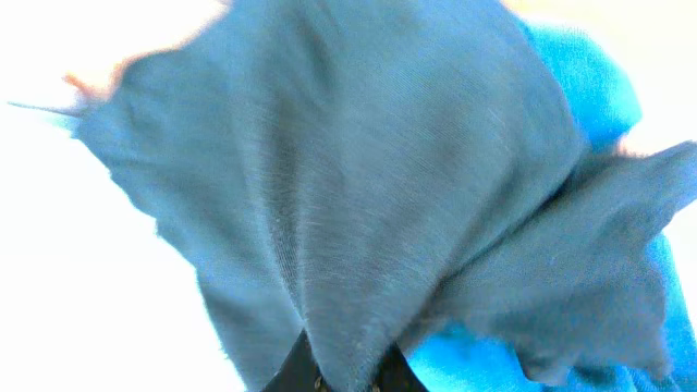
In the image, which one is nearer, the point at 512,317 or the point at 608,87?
the point at 512,317

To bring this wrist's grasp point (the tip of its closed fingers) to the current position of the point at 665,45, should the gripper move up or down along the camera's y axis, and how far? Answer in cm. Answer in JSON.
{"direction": "up", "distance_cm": 12.1}

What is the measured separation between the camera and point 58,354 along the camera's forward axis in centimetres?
26.2

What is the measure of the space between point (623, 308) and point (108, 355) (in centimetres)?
33.0

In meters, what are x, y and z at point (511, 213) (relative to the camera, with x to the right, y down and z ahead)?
(0.082, 0.010, 0.175)

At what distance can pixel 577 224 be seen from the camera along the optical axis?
0.17m

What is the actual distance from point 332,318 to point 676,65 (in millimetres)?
244

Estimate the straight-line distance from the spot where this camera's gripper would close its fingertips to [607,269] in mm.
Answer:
151

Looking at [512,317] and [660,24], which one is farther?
[660,24]

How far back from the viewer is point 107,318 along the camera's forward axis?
26.7cm

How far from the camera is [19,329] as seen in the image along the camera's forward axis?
0.878 ft

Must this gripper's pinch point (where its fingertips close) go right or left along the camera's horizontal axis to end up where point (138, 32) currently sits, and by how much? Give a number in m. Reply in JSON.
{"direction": "left", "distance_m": 0.185}

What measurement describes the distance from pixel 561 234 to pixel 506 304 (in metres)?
0.04

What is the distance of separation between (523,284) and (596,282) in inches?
1.55

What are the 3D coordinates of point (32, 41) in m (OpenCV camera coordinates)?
(-0.290, -0.141, 0.324)

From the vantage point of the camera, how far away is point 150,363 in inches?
10.15

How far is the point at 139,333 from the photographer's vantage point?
263 mm

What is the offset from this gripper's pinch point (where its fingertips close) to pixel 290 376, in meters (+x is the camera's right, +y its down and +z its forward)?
(-0.009, -0.005, -0.037)

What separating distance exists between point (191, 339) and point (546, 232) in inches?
9.55

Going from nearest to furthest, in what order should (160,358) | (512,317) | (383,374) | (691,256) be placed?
(383,374) → (512,317) → (691,256) → (160,358)

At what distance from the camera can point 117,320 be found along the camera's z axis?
0.27 metres

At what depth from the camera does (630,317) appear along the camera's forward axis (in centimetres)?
16.9

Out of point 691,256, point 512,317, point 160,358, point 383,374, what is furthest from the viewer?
point 160,358

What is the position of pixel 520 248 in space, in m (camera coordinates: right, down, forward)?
(0.084, 0.026, 0.169)

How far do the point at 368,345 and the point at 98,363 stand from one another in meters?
0.28

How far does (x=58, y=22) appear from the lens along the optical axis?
33.0 cm

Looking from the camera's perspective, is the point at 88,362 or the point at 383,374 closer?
the point at 383,374
